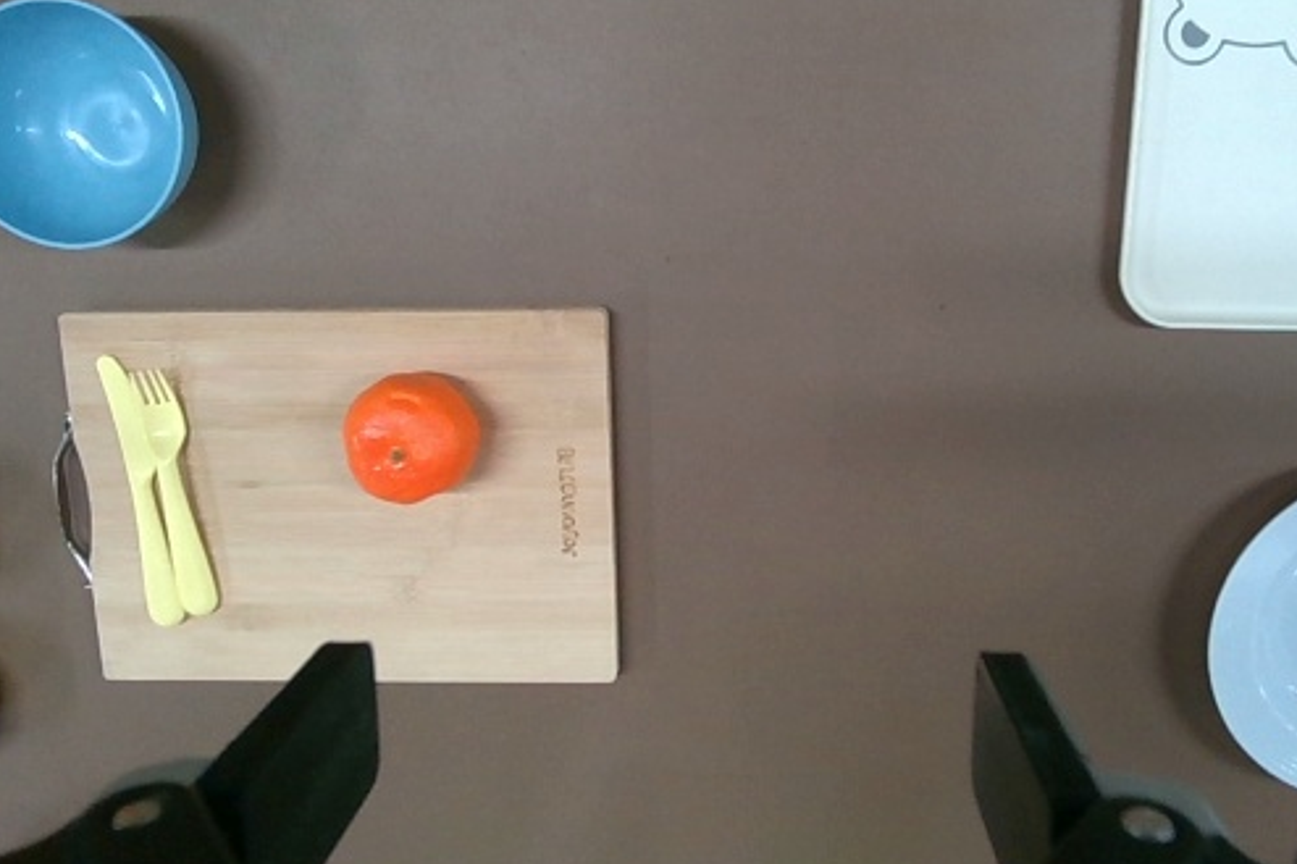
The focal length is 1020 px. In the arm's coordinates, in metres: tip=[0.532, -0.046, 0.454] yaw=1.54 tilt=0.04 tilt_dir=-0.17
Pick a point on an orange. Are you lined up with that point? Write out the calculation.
Orange: pixel (413, 429)
Where the gripper would land: (728, 327)
Error right in the picture ≈ -0.174 m
Error up in the picture ≈ -0.044 m
Picture right, in the arm's axes = (cos(yaw), sin(yaw)) = (cos(1.54), sin(1.54)) = (0.031, 1.000)
Picture up, in the arm's axes = (-sin(yaw), cos(yaw)) = (-1.000, 0.031)
Move = error right × picture right + error up × picture up = -0.174 × (0.031, 1.000) + (-0.044) × (-1.000, 0.031) = (0.039, -0.175) m
Goal = tip + move = (0.532, -0.046) + (0.039, -0.175) = (0.571, -0.221) m
Length of the move = √(0.039² + (-0.175)²) = 0.179 m
Lined up (within 0.02 m)? 0.179 ≥ 0.02, so no
